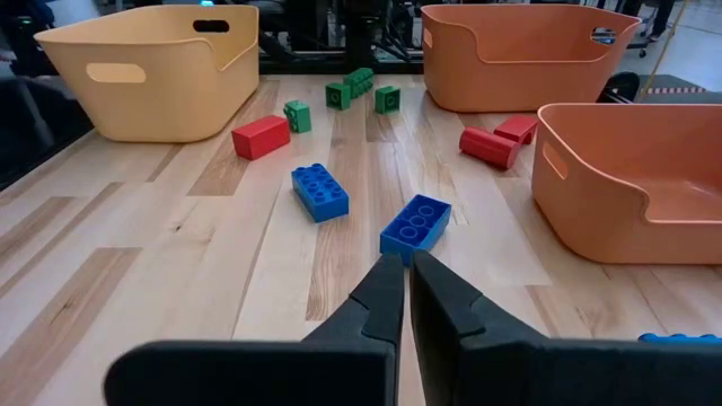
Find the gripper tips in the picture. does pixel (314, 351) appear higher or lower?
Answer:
In the picture, pixel (314, 351) appears lower than the gripper tips.
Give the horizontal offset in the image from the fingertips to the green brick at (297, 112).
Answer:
Estimate: 97 millimetres left.
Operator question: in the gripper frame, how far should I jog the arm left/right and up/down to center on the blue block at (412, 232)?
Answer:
You'd move 25 millimetres right and 63 millimetres down.
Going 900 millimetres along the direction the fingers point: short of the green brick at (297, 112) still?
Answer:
No.
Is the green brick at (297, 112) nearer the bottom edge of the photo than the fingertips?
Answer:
No.
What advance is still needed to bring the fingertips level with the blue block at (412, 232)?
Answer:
Around 160 millimetres forward.
